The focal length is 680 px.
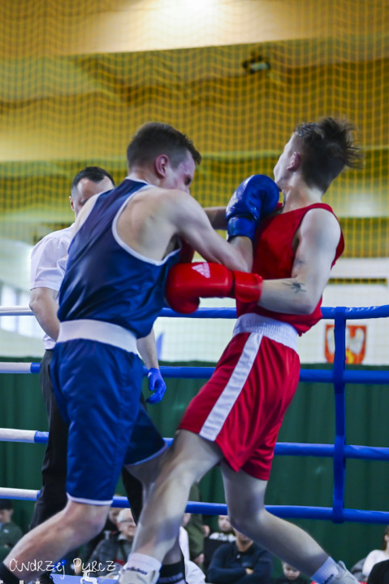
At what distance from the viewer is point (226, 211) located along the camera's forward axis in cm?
217

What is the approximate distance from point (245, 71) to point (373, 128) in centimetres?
150

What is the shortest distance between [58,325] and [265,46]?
16.9 feet

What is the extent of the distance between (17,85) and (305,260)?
6594mm

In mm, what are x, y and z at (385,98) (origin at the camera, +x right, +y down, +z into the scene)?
(1999, -2020, 7137)

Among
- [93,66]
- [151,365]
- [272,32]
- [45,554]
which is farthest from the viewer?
[93,66]

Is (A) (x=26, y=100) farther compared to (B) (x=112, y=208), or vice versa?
(A) (x=26, y=100)

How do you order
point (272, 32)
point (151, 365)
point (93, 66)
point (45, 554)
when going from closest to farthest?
1. point (45, 554)
2. point (151, 365)
3. point (272, 32)
4. point (93, 66)

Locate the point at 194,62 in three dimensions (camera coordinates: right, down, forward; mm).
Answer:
(0, -2425, 7206)

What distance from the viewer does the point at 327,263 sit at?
206 cm

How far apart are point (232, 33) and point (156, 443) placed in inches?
207

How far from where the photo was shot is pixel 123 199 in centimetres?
195

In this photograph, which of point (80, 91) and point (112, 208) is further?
point (80, 91)

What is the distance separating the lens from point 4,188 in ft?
33.6

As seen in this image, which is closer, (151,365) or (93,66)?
(151,365)

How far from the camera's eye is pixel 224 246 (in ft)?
6.50

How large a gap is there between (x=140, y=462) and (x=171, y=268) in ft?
1.94

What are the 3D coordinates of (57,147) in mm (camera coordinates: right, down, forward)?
(-1684, -1769, 8354)

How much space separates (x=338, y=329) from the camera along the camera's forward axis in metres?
2.67

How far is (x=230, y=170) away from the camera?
30.7ft

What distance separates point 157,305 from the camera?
6.42 ft

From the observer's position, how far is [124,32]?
251 inches

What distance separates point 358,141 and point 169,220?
2.71 ft
